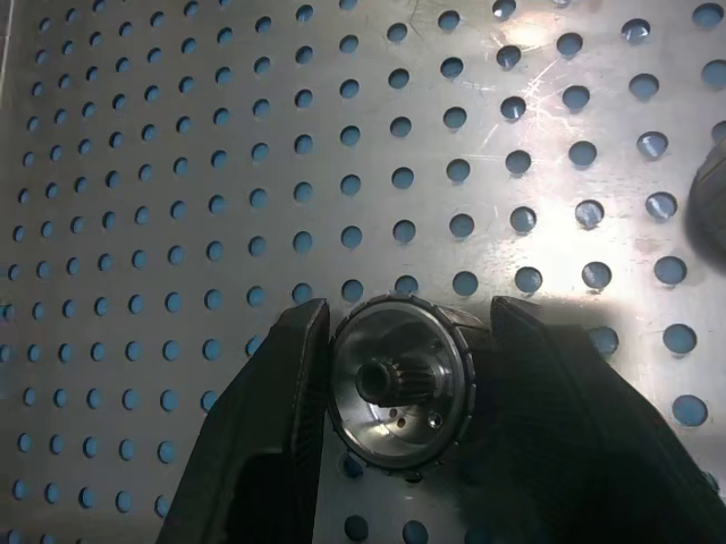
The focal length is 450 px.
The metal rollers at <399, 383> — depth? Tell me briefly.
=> Depth: 0.085 m.
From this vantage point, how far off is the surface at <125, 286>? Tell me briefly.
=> Depth: 0.145 m.
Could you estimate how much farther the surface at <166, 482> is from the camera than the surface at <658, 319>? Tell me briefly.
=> 0.032 m, approximately.
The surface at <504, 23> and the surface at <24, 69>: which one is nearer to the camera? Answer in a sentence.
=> Pretty sure it's the surface at <504, 23>.
